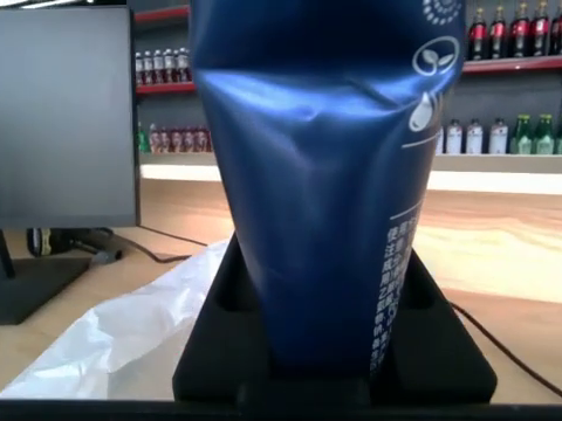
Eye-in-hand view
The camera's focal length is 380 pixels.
Give a pixel on a white bag, and its distance along the optical axis in inches. -> <110, 333>, 8.1 inches
Locate a blue pouch and estimate the distance from the camera (inches). -> <327, 176>, 1.9 inches
